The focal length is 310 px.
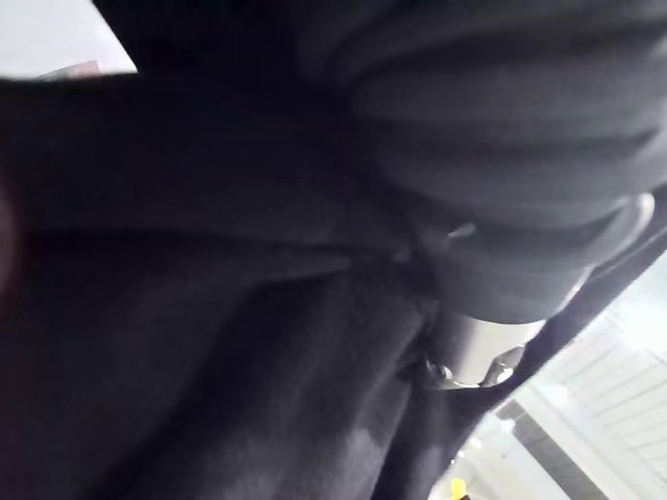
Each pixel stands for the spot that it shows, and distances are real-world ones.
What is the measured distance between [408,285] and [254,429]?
0.05 meters

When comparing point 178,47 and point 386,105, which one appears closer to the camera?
point 386,105

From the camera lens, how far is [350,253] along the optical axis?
83 millimetres

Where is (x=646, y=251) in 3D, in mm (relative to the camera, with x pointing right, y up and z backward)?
(112, 3, -116)

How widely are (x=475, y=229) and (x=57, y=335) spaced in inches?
3.89

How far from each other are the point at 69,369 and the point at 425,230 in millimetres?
88

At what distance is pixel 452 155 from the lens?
2.48 inches

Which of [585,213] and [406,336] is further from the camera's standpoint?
[406,336]

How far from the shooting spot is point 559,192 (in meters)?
0.06

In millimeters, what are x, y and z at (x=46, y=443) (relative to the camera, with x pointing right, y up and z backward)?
(-62, -38, -65)

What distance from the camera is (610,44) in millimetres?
46

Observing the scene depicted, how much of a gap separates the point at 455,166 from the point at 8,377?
4.12 inches

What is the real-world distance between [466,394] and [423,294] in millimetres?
53

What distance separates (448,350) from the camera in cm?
9.8

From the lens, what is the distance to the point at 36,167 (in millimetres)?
78

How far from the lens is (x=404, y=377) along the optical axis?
0.10 m

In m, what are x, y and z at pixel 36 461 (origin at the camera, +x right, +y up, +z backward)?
(-0.062, -0.041, -0.063)

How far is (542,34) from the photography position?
0.05 metres

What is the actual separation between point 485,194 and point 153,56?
104 millimetres

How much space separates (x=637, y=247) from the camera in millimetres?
107

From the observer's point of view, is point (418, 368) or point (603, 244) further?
point (418, 368)
